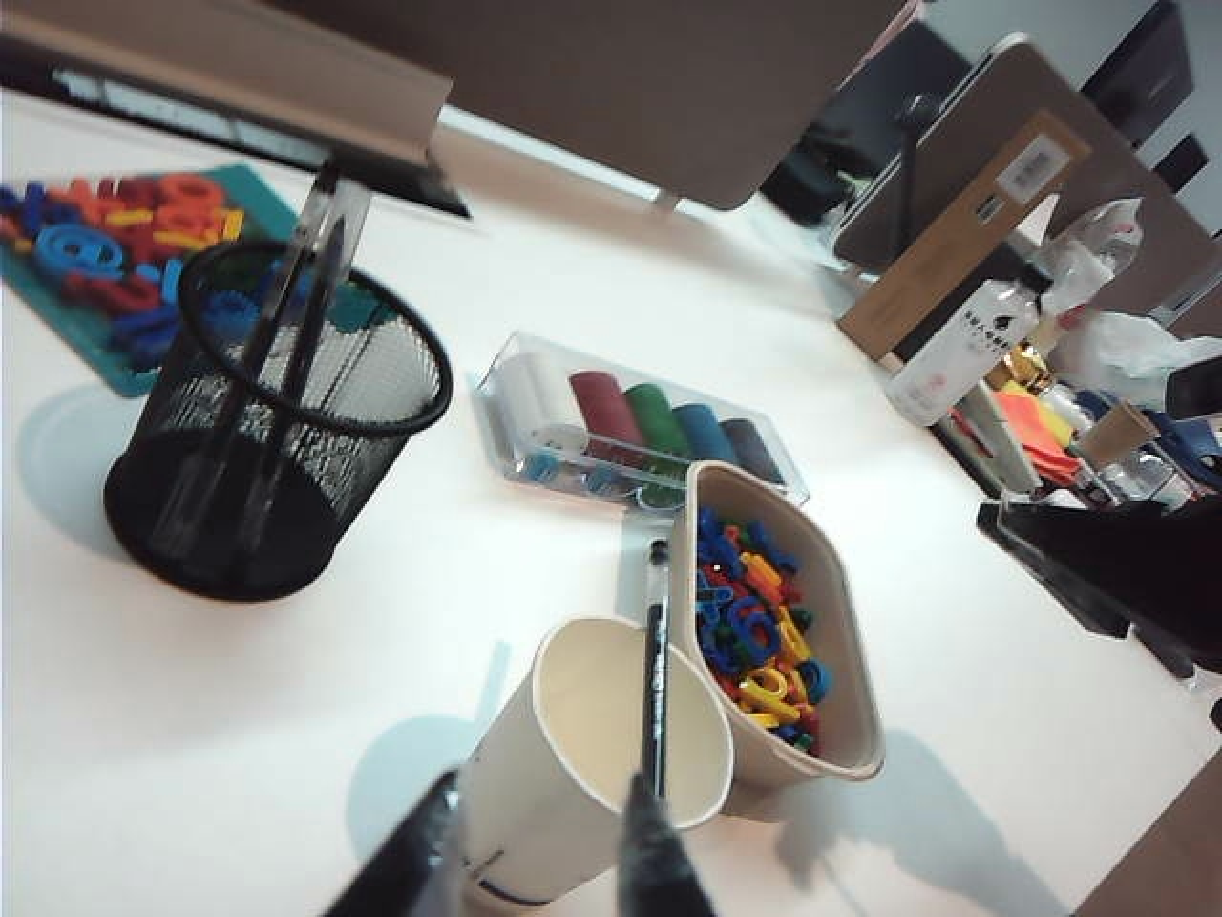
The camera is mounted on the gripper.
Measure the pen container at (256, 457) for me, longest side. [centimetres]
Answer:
roughly 11.3 centimetres
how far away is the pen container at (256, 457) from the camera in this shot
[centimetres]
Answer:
roughly 27.4 centimetres
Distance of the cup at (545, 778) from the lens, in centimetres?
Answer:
roughly 24.2 centimetres
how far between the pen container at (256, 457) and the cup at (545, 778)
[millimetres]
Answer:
roughly 134 millimetres
